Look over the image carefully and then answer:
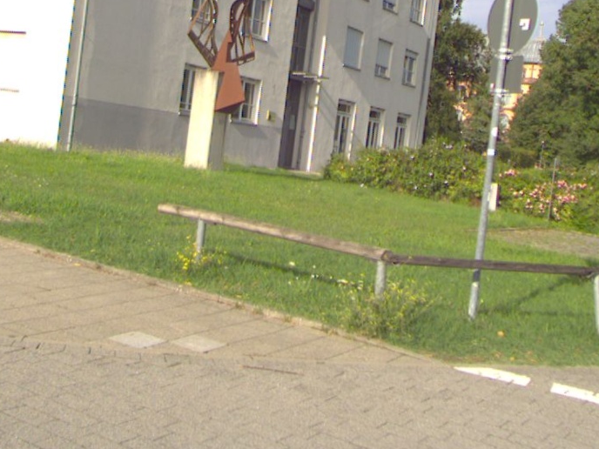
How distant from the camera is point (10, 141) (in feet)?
70.5

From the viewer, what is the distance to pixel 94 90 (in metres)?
21.6

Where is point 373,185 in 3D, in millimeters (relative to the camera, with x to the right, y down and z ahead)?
(2258, -1180, 26707)

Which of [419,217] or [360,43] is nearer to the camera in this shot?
[419,217]

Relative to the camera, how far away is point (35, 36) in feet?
69.5

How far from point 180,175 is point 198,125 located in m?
2.59

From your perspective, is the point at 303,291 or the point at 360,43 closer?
the point at 303,291

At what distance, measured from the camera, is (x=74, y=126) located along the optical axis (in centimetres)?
2099

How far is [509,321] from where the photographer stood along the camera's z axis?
7.96 m

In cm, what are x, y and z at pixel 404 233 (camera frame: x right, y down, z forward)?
(170, 12, 1439)

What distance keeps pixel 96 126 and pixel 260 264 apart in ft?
46.3

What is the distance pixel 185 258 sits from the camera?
26.6ft

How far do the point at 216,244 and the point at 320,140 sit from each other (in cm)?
2273

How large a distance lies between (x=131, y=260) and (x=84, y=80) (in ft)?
46.1

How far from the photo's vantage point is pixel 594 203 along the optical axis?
1084 inches

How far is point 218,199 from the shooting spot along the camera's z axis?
1546 centimetres

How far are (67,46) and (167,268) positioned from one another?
1410 cm

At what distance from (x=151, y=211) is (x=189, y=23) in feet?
45.0

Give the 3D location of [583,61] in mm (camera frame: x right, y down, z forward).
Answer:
(23490, -13170, 72734)

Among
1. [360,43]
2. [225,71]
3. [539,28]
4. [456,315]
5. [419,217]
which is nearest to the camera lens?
[539,28]

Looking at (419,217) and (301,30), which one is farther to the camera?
(301,30)

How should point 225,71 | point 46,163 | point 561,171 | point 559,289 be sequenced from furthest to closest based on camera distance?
1. point 561,171
2. point 225,71
3. point 46,163
4. point 559,289

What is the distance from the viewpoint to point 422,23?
3916 centimetres
